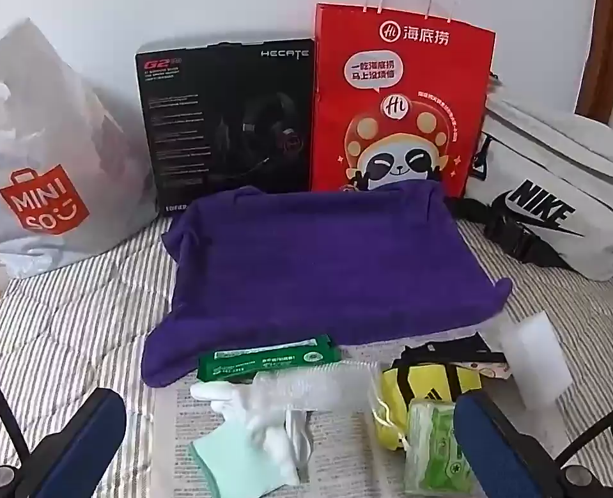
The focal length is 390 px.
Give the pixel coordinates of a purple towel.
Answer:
[330,271]

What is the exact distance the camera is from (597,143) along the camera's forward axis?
0.404 m

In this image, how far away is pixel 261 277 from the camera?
44.0 cm

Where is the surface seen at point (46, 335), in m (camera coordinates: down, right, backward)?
(0.094, -0.295, -0.368)

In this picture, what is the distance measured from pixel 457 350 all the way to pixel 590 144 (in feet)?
1.109

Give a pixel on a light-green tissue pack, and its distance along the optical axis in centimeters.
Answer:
(435, 453), 25.2 centimeters

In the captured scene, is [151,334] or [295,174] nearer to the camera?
[151,334]

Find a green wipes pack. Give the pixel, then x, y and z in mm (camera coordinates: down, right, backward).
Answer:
(267, 357), at (97, -35, -342)

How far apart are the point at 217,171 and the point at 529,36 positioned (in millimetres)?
565

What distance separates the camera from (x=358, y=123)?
0.477 m

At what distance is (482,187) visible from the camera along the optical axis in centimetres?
53.0

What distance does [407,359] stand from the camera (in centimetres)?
35.7

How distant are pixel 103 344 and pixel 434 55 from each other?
0.509m

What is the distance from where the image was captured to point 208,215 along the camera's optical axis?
492 millimetres

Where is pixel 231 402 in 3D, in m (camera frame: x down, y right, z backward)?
(0.117, -0.057, -0.282)

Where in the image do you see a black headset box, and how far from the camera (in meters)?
(227, 117), 0.454 meters

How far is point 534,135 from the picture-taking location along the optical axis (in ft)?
1.477

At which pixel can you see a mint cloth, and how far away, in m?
(234,469), 0.260 m

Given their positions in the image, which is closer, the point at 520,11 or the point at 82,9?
the point at 82,9

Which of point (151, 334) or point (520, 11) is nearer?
point (151, 334)

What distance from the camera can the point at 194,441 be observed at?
279mm

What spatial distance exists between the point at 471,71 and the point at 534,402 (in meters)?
0.396

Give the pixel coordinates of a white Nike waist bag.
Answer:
(573, 201)
